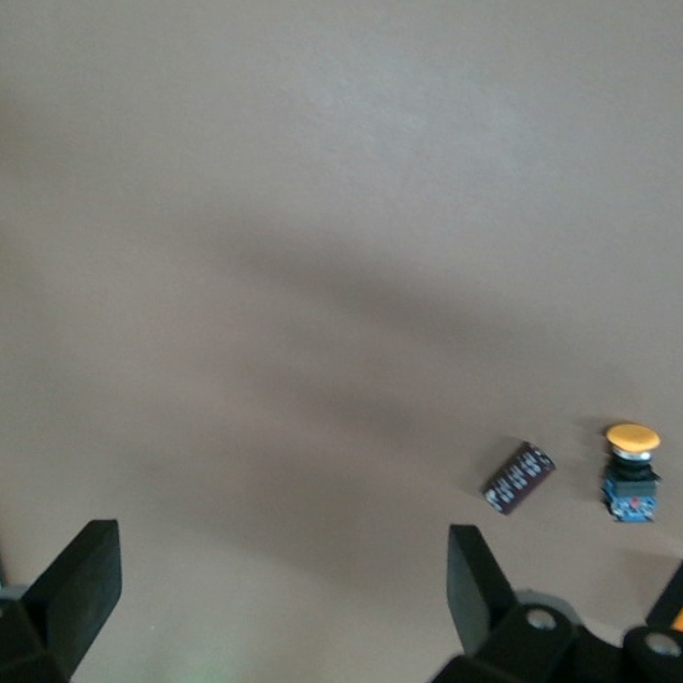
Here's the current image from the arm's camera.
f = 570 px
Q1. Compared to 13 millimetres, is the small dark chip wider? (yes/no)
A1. Yes

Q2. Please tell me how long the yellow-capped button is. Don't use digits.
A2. Eighty-four millimetres

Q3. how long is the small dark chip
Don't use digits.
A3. Sixty-four millimetres

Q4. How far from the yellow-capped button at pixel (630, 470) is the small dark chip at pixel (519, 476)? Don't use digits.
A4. Ninety-one millimetres

